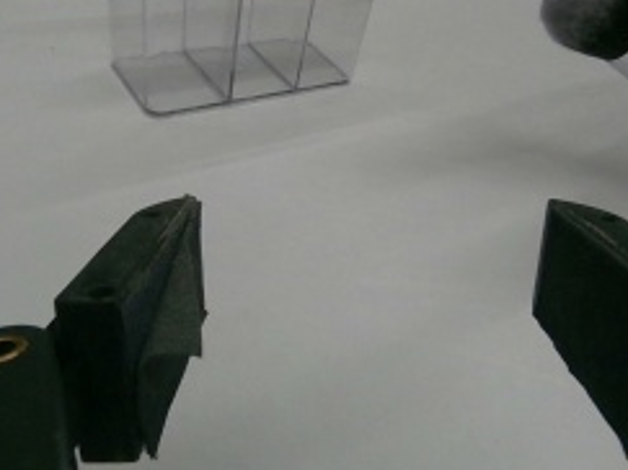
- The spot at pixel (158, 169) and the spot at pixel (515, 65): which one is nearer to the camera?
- the spot at pixel (158, 169)
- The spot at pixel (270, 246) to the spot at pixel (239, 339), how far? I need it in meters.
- 0.046 meters
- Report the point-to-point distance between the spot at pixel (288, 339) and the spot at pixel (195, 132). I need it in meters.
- 0.123 meters
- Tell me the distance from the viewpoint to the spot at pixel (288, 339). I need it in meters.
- 0.194 meters
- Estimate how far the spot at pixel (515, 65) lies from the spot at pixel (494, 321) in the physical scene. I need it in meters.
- 0.254 meters
